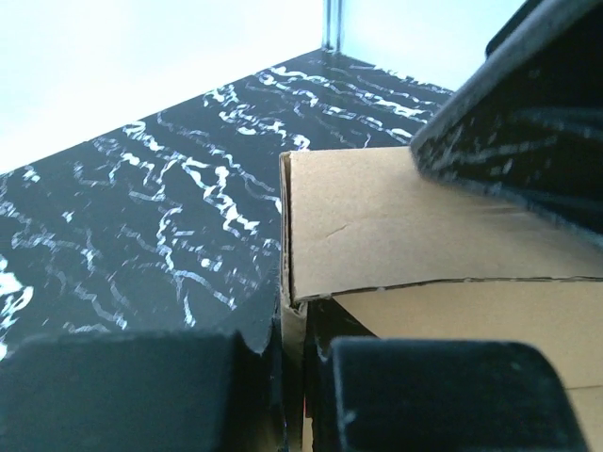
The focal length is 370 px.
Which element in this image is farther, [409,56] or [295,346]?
[409,56]

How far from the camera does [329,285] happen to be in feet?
0.257

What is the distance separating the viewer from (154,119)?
499 mm

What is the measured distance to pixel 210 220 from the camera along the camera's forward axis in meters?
0.354

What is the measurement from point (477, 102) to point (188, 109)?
0.505m

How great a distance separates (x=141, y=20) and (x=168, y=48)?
0.049 meters

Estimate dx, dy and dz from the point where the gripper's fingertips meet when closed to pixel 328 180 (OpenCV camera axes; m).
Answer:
(0.009, -0.033, -0.046)

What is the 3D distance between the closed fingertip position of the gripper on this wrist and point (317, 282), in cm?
7.1

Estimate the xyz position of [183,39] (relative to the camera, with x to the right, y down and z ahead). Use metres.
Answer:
(-0.172, -0.274, 0.524)

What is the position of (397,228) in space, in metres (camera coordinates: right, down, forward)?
(0.023, 0.000, 0.090)

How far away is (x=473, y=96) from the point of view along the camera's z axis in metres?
0.073

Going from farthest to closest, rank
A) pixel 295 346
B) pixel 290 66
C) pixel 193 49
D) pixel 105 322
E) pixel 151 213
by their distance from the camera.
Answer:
pixel 290 66 → pixel 193 49 → pixel 151 213 → pixel 105 322 → pixel 295 346

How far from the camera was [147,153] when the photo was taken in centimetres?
43.9

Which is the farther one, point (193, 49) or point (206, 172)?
point (193, 49)

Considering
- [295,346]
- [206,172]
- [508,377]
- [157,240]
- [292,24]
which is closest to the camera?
[508,377]

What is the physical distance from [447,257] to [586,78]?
42 millimetres

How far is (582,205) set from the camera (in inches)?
2.93

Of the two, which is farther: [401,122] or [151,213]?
[401,122]

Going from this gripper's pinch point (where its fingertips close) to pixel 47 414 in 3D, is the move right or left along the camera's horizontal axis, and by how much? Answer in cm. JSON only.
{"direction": "left", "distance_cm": 1.9}

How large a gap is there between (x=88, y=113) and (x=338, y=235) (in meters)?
0.514

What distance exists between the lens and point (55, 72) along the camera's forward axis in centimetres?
43.3

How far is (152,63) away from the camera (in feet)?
1.670

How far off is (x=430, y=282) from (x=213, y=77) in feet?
1.904

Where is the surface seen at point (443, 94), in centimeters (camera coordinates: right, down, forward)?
(20.3, -19.5, 52.9)

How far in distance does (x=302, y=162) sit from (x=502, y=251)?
5.8 centimetres

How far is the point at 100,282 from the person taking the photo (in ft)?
1.000

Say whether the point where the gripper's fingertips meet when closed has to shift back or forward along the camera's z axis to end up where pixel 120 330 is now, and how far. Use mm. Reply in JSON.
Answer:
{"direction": "forward", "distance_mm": 124}
